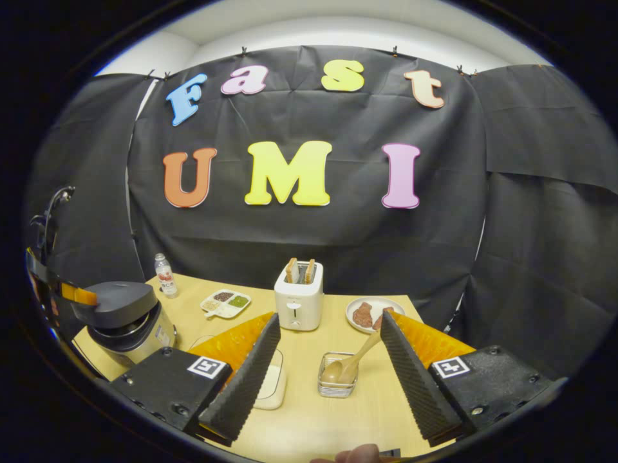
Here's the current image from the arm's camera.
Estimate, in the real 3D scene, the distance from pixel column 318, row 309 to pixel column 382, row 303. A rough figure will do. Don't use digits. Twenty-seven centimetres.
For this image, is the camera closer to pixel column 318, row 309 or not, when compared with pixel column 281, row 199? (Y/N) Y.
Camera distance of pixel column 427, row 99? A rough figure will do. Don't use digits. Seventy-four centimetres.
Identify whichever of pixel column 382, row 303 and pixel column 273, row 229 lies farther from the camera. Pixel column 273, row 229.
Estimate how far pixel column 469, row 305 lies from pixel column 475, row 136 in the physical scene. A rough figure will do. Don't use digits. One hundred three centimetres.
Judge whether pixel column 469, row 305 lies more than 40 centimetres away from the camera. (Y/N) Y.
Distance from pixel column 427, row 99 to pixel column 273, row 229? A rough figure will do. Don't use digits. One hundred ten centimetres.
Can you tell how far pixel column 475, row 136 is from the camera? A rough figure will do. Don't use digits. Seventy-one centimetres.
